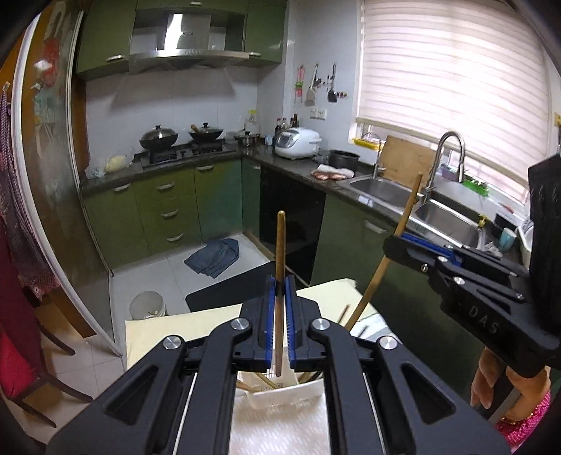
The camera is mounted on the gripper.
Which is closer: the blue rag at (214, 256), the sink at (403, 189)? The sink.
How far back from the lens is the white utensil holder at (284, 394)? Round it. 22 centimetres.
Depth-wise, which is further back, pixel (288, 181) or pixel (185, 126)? Pixel (185, 126).
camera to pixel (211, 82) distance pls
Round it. 165 centimetres.
